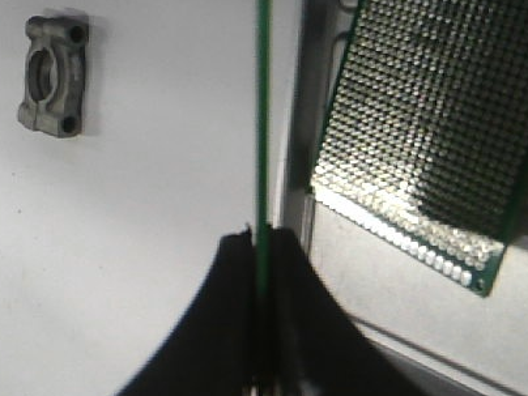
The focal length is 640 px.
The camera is sixteen centimetres above the tabletop.
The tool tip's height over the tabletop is seven centimetres.
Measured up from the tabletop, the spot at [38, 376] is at zero centimetres.
